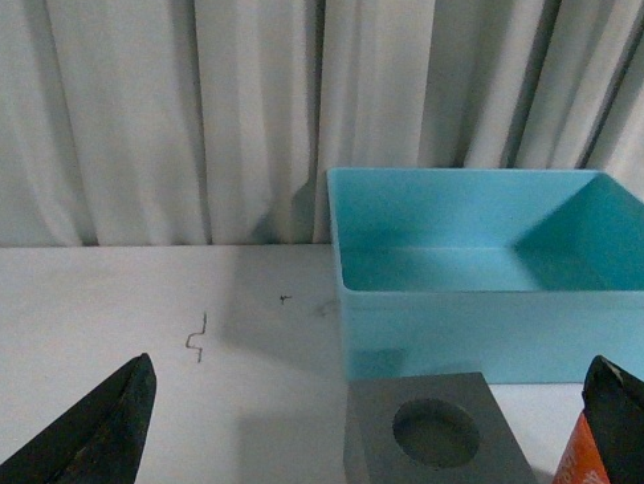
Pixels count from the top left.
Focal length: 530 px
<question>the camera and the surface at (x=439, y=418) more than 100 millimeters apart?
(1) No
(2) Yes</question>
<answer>2</answer>
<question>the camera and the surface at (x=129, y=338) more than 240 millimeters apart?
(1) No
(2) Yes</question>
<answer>2</answer>
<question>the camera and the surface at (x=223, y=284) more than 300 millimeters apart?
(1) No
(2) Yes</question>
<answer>2</answer>
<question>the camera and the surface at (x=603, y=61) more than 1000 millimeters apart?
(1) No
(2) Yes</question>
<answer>1</answer>
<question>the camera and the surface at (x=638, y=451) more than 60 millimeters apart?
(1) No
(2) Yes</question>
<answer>2</answer>
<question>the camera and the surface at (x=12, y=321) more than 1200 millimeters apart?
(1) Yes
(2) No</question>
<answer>2</answer>
